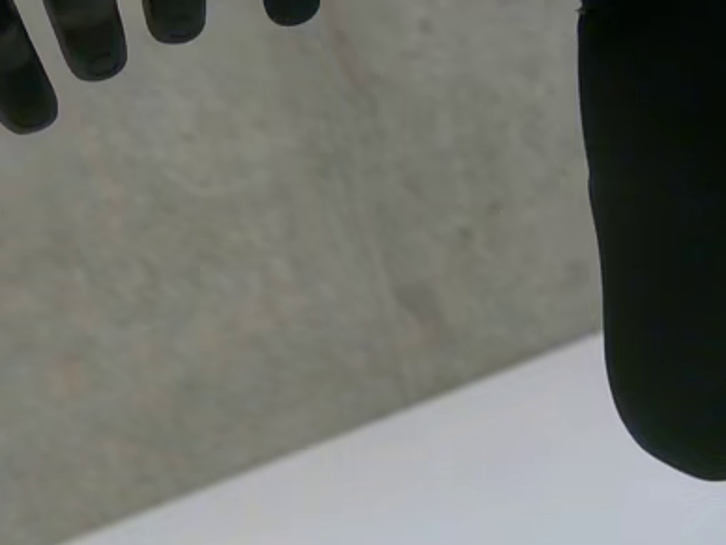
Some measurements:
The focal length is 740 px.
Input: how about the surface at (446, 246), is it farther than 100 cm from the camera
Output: No
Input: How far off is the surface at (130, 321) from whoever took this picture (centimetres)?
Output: 65.5 cm
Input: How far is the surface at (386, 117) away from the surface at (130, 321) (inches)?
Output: 12.1 in
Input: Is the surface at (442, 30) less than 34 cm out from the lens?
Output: No
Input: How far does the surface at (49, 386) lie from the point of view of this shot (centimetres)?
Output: 63.8 cm
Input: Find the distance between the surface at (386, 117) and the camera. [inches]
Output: 27.9 in
